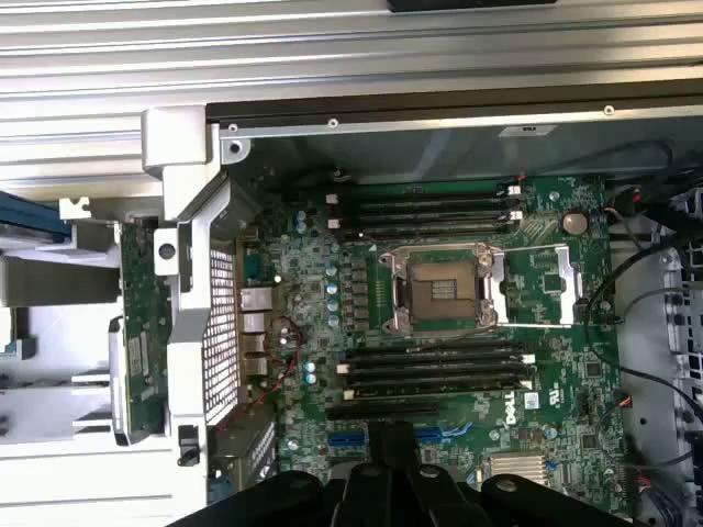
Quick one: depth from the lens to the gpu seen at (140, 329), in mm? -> 312 mm.
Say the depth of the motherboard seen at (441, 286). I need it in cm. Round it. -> 36 cm.
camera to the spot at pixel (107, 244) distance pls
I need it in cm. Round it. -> 38 cm.
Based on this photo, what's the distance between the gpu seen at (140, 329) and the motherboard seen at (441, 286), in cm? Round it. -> 23 cm.
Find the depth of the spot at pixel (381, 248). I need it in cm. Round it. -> 36 cm.
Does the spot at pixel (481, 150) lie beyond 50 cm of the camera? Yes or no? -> No.
